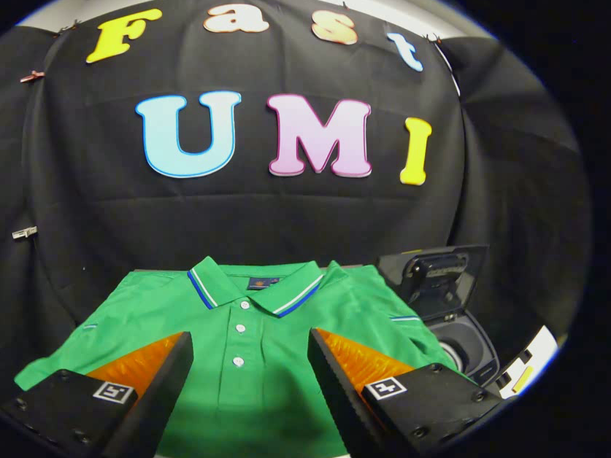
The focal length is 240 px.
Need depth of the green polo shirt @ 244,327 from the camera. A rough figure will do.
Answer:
8 inches
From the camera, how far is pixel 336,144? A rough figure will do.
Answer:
29 inches
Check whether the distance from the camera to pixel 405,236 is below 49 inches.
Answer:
yes
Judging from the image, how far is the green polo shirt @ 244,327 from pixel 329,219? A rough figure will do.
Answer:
25 inches
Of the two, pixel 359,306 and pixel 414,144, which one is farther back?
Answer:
pixel 414,144
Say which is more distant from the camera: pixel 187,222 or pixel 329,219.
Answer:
pixel 329,219
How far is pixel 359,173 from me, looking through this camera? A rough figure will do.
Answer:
32 inches
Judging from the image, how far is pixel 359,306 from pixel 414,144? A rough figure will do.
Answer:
33 inches
